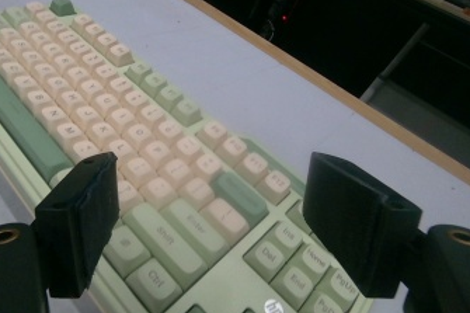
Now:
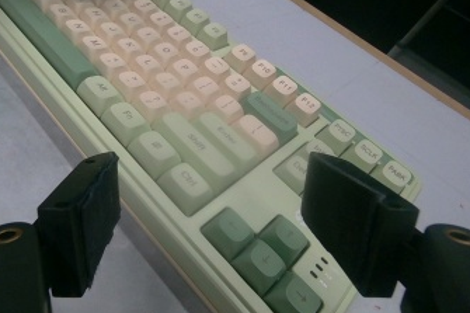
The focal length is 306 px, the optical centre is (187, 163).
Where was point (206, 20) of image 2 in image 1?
[180, 96]
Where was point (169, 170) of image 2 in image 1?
[136, 269]
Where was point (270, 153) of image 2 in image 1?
[239, 238]
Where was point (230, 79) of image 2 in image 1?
[202, 160]
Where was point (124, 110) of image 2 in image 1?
hidden
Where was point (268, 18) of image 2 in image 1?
[246, 76]
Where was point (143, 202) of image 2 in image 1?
[111, 305]
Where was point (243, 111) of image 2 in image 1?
[213, 195]
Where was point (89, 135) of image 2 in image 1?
hidden
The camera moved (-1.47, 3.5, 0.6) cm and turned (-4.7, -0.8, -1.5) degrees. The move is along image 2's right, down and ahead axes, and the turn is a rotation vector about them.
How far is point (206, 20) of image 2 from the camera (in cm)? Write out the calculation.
Match in image 1: (180, 96)
Lens distortion: small
With the camera's turn undone = (180, 96) rotated by (4.7, 0.8, 1.5) degrees = (186, 69)
Shift in y = 69 - 20 = 49 px
Pixels from centre = 69 - 163 = -94 px
Depth = (focal length * move down - pixels from centre * move ahead) / shift = (306 * 3.5 - (-94) * 0.6) / 49 = (1071 - (-56.4)) / 49 = 1127.4 / 49 = 23.0 cm
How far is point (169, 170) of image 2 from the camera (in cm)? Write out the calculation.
Match in image 1: (136, 269)
Lens distortion: small
With the camera's turn undone = (136, 269) rotated by (4.7, 0.8, 1.5) degrees = (139, 240)
Shift in y = 240 - 170 = 70 px
Pixels from centre = 240 - 163 = 77 px
Depth = (focal length * move down - pixels from centre * move ahead) / shift = (306 * 3.5 - 77 * 0.6) / 70 = (1071 - 46.2) / 70 = 1024.8 / 70 = 14.6 cm
